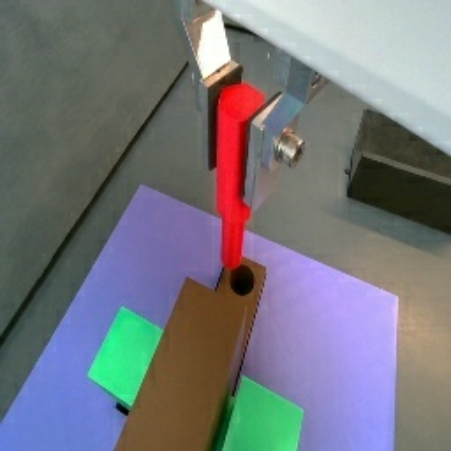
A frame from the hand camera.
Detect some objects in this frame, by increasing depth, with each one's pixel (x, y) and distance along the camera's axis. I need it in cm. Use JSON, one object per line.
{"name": "brown block with hole", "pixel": [191, 377], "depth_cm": 10.7}
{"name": "green block", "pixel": [261, 418], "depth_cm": 12.4}
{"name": "green block", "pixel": [120, 365], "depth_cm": 13.5}
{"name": "purple board", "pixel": [325, 339], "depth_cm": 19.5}
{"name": "dark metal block", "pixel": [393, 170], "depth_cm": 28.0}

